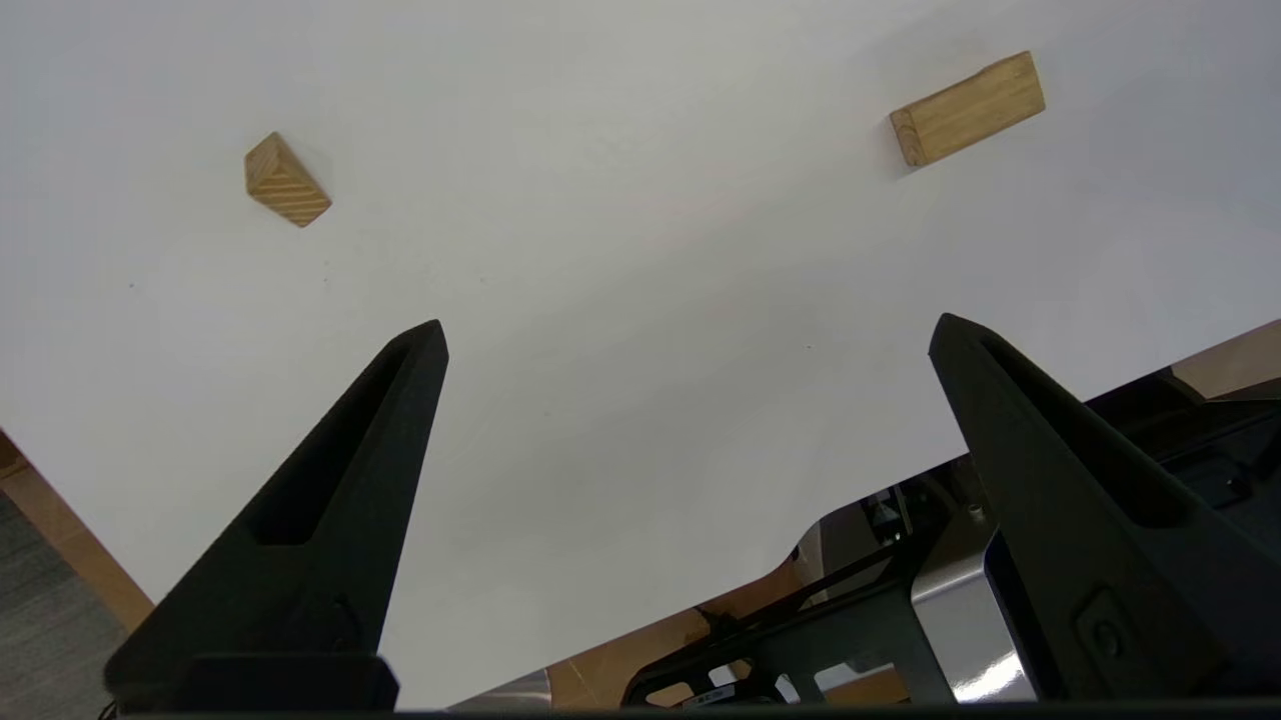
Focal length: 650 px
Please work out how wide the striped triangular block seen at (287, 180) is.
about 1.3 inches
How far away does the arched block seen at (969, 108) sit from the point where this was shot?
about 12.1 inches
